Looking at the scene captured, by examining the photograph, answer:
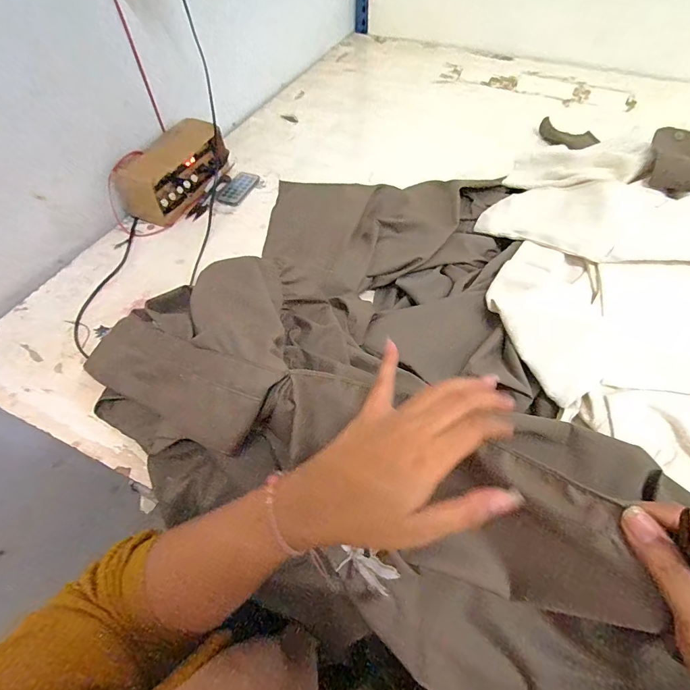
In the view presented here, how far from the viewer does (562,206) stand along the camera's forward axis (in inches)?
17.85

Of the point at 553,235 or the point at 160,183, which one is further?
the point at 160,183

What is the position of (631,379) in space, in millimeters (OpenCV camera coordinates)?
(294, 36, 397)

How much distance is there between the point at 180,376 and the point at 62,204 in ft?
1.273

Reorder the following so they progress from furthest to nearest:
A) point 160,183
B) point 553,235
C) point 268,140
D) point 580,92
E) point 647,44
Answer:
point 647,44 > point 580,92 > point 268,140 > point 160,183 > point 553,235

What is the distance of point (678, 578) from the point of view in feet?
0.629

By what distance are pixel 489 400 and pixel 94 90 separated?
71.1 cm

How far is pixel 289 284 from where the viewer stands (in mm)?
422

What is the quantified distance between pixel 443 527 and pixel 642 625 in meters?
0.116

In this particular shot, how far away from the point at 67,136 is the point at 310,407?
0.547m

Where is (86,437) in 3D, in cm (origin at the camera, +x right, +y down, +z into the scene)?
(-27.8, 9.9, 41.9)

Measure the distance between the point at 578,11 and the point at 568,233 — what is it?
3.147 ft

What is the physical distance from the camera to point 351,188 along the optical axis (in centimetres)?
63.9

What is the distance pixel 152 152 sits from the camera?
58.8cm

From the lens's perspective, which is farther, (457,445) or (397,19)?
(397,19)

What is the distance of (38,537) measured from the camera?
66.7 centimetres

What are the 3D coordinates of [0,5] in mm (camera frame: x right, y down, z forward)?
(-388, -382, 441)

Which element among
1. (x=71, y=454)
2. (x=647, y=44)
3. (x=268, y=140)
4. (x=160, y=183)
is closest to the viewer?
(x=160, y=183)

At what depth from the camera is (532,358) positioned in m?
0.405

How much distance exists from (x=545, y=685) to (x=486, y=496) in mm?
196

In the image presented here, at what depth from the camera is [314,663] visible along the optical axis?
33.7 cm

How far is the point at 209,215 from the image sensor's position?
23.92 inches
